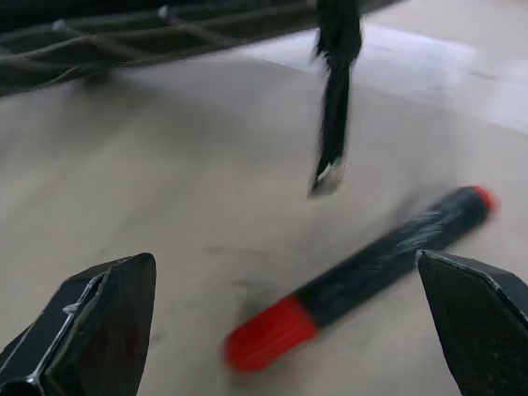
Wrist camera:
The camera sees the marker at (x=359, y=276) at a depth of 13.8 centimetres.
Judging from the image, the marker at (x=359, y=276) is about 12.4 centimetres long.
A gripper closing on the marker at (x=359, y=276) needs an opening of about 1.6 centimetres.
